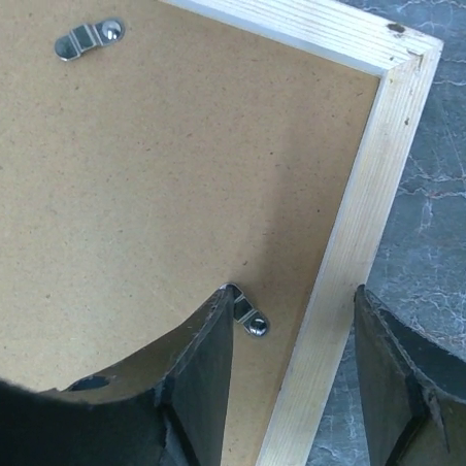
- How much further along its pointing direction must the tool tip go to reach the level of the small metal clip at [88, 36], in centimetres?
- 6.0 cm
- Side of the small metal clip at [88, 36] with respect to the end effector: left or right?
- Left
